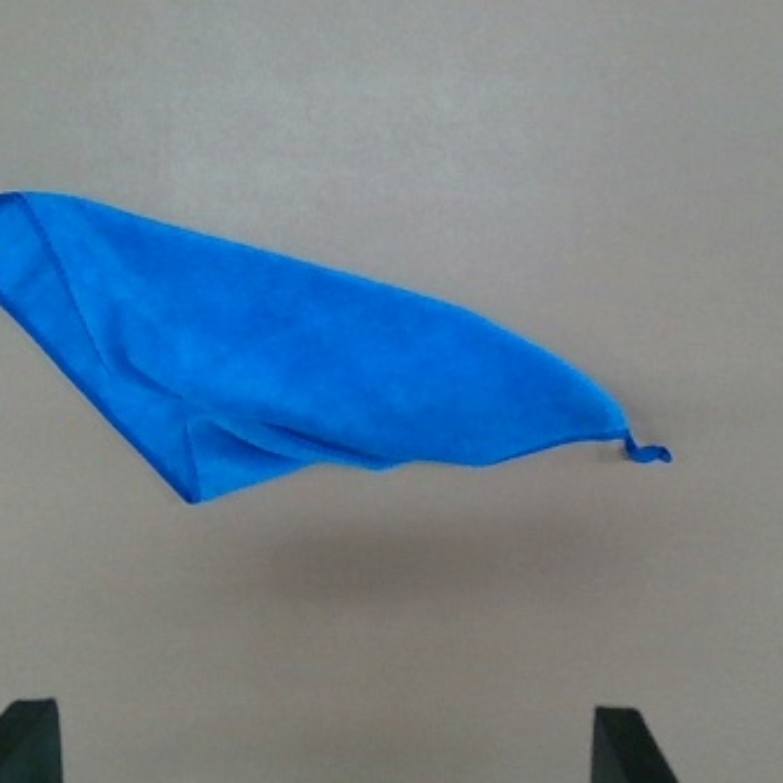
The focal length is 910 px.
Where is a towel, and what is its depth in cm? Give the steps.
Location: (244, 363)
Endpoints: (279, 476), (337, 271)
Size in pixels = sqrt((337 - 279)^2 + (476 - 271)^2) = 213 px
True size ≈ 12.6 cm
Distance from the camera = focal length * true size / size in pixels = 910 * 12.6 / 213 = 53.8 cm
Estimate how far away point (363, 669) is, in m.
0.566
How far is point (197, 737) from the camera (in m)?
0.569
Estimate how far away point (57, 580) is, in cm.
55.2
